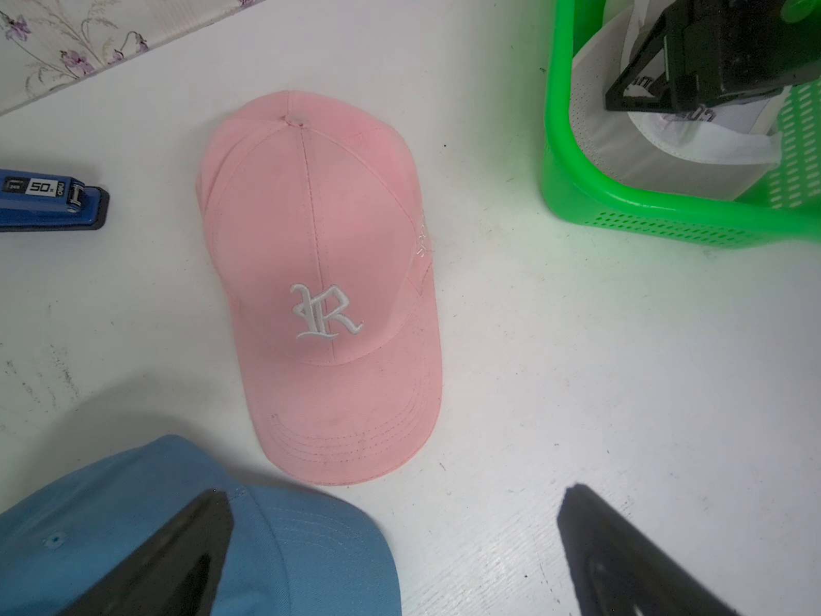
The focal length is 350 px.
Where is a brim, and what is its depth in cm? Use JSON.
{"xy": [343, 420], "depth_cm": 24.4}
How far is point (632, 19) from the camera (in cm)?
28.4
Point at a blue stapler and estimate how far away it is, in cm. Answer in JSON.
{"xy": [26, 205], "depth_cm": 27.9}
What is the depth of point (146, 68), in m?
0.35
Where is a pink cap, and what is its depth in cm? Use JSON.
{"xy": [308, 190], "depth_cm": 20.1}
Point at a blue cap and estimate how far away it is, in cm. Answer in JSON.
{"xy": [308, 560], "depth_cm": 23.0}
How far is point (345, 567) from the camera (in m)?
0.24
